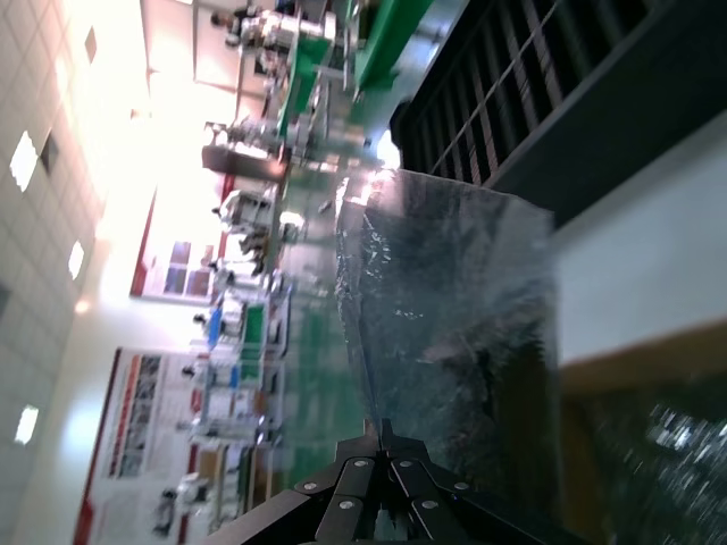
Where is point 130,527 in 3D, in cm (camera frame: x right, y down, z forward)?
(-339.0, 378.3, 648.2)

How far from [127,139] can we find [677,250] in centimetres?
949.8

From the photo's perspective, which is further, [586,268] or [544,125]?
[586,268]

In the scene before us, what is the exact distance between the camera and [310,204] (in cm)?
641.3

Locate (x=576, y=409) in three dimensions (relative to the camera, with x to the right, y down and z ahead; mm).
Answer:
(239, 154, 490)

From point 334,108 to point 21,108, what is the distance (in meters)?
3.564

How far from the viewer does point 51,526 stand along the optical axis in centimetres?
616.2

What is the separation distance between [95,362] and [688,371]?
8145mm

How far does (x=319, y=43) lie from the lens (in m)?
4.905

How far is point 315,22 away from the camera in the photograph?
5.856 m

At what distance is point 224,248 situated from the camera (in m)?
8.167

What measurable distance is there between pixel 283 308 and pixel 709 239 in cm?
709.5

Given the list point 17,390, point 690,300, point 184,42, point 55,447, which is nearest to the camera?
point 690,300

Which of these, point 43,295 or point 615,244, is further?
point 43,295

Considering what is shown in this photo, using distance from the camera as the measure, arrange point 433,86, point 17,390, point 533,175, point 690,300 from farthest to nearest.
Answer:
point 17,390 > point 433,86 > point 533,175 > point 690,300

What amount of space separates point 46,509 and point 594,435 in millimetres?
8042

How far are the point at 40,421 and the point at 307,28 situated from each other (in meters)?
6.583

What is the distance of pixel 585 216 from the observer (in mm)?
572

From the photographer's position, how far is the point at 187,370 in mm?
6773

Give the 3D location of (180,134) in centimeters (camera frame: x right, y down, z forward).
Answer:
(-347.6, -261.7, 854.1)

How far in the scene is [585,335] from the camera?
543 mm

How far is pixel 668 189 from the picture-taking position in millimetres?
468

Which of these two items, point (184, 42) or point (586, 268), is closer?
point (586, 268)
